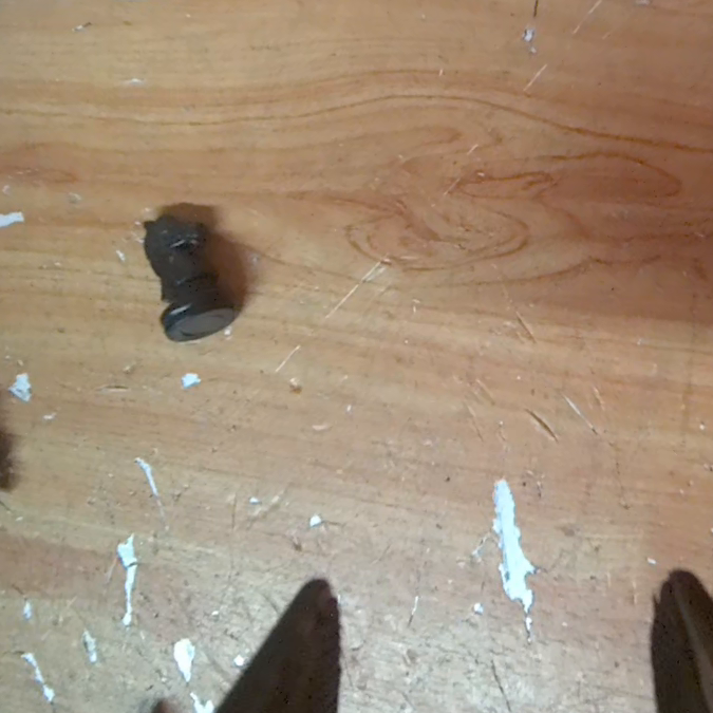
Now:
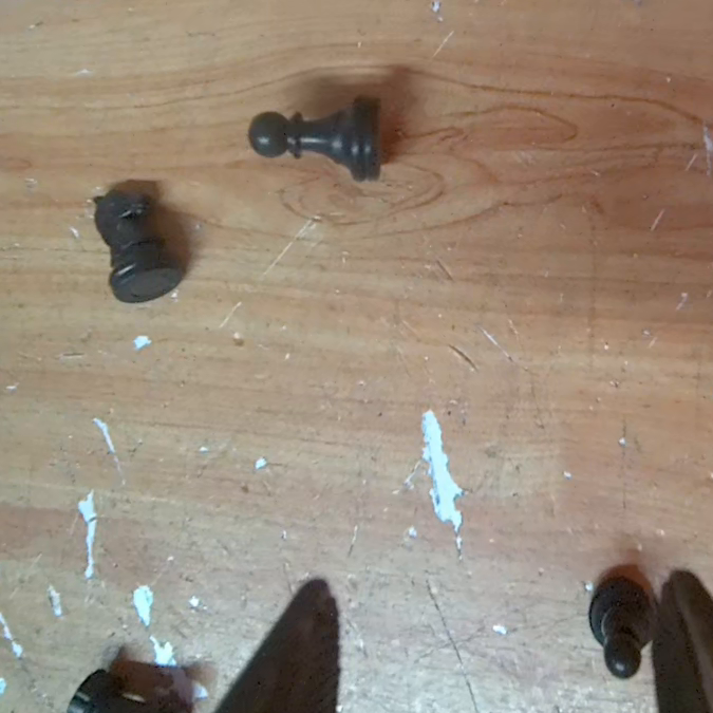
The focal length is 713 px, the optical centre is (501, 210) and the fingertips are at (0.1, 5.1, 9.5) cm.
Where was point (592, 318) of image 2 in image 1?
[687, 394]
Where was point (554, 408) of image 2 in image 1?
[640, 488]
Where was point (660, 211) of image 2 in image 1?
out of view
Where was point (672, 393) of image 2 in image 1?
out of view
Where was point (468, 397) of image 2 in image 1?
[545, 469]
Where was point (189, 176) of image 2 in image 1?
[247, 204]
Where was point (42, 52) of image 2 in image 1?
[90, 56]
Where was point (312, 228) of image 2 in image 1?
[381, 271]
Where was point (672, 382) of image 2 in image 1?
out of view
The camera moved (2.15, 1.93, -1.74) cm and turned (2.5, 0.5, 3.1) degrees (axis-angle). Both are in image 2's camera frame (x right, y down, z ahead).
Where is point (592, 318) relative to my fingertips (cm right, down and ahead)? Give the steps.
Same point in image 1: (687, 394)
Lens distortion: small
Corrected for the turn = (687, 394) rotated by (-2.5, -0.5, -3.1) degrees = (693, 417)
Parallax in x = 693 − 592 = 101 px
Pixels from centre = 693 − 501 = 192 px
Depth = (focal length × move right − pixels from centre × move ahead) / parallax = (713 × 2.15 − 192 × (-1.74)) / 101 = (1532.95 − (-334.08)) / 101 = 1867.03 / 101 = 18.5 cm
Right of the camera ≈ 2.3 cm
Down from the camera ≈ 2.6 cm
From the fingertips = (right, down, depth) − fingertips = (2.3, 2.6, 18.5) − (0.1, 5.1, 9.5) = (2.2, -2.5, 9.0) cm
Is that point where the fingertips would close? no
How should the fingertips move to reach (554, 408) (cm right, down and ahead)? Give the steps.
Same point in image 1: (640, 488)
Lens distortion: small
Corrected for the turn = (640, 488) rotated by (-2.5, -0.5, -3.1) degrees = (652, 516)
Parallax in y = 516 − 408 = 108 px
Pixels from centre = 516 − 210 = 306 px
Depth = (focal length × move down − pixels from centre × move ahead) / parallax = (713 × 1.93 − 306 × (-1.74)) / 108 = (1376.09 − (-532.44)) / 108 = 1908.53 / 108 = 17.7 cm
Right of the camera ≈ 1.3 cm
Down from the camera ≈ 4.6 cm
From the fingertips = (right, down, depth) − fingertips = (1.3, 4.6, 17.7) − (0.1, 5.1, 9.5) = (1.2, -0.5, 8.2) cm
Is that point where the fingertips would close? no
